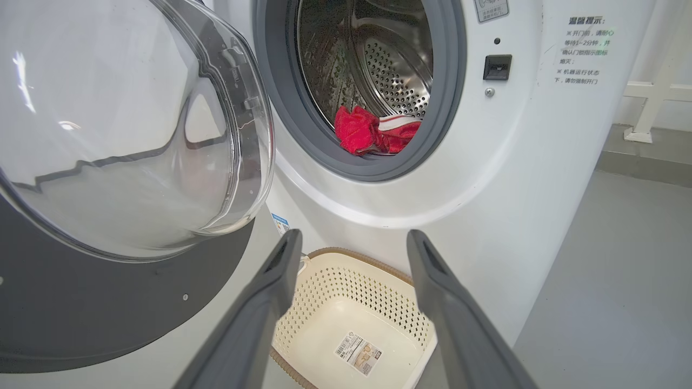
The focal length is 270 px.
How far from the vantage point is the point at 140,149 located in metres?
0.21

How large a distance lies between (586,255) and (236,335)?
0.79 m

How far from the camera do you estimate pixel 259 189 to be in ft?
1.04

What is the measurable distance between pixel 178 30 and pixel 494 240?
39.9 centimetres

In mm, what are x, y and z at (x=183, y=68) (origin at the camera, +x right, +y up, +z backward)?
(-150, 138, -241)

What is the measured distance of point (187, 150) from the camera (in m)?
0.24

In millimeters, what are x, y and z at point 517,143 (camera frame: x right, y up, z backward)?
(160, 69, -242)

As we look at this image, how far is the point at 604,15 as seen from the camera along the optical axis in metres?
0.16

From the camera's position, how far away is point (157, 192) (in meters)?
0.22

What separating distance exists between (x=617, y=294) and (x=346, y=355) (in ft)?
1.83

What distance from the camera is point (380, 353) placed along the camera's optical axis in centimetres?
49.7

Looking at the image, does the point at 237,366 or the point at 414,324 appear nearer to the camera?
the point at 237,366

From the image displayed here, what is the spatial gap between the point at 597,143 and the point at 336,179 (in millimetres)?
342

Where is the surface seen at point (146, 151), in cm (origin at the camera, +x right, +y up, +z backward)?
(-16.0, 5.3, -21.1)

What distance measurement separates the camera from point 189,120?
245 mm

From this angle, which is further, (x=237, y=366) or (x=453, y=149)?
(x=453, y=149)

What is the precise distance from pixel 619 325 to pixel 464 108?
53.1 cm

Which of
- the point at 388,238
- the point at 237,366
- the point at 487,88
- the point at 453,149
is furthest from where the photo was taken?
the point at 388,238

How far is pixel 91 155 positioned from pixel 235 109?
151mm

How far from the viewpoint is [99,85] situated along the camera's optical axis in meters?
0.18

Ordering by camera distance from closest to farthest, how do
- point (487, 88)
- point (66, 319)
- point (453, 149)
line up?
point (66, 319), point (487, 88), point (453, 149)

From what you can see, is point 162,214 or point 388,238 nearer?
point 162,214

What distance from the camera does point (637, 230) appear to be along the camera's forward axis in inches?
24.43
